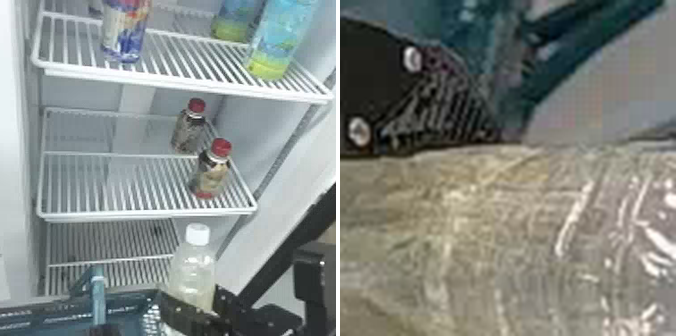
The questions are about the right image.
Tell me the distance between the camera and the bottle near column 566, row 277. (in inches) 5 inches
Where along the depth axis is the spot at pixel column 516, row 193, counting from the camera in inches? 6 inches
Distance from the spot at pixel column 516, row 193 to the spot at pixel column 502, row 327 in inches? 1 inch
